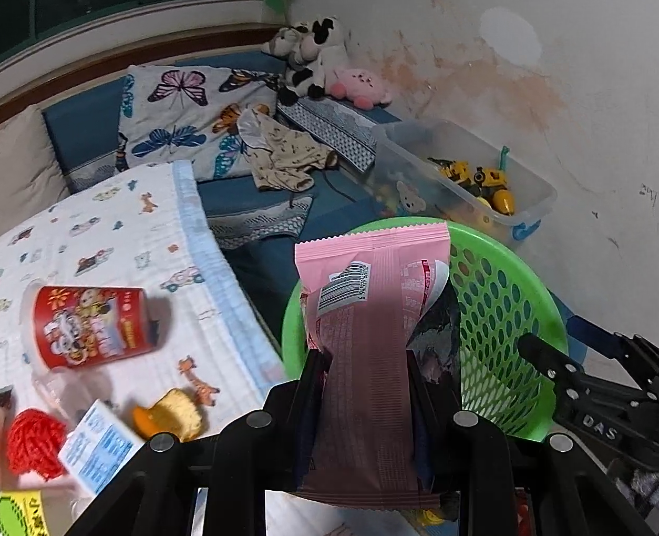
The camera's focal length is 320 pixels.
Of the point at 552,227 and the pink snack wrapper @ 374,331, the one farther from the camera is the point at 552,227.
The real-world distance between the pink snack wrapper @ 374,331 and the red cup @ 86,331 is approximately 230 mm.
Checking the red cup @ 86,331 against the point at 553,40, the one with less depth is the red cup @ 86,331.
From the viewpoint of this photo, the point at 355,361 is 106 mm away.
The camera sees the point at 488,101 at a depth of 739 mm.
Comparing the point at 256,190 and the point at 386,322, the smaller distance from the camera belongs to the point at 386,322.
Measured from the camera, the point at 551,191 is 670 mm away.
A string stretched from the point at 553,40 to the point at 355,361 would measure 883 mm.
